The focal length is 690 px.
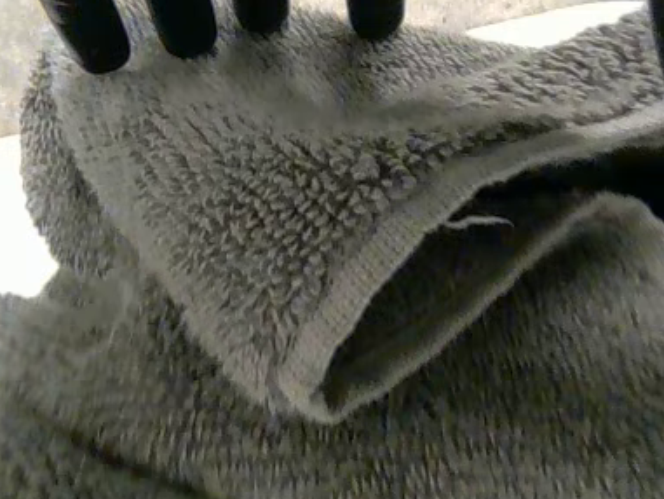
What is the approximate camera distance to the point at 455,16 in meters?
0.789

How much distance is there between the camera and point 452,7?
30.83 inches

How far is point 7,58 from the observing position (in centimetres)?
61.0

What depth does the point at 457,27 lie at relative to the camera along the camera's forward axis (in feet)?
2.612
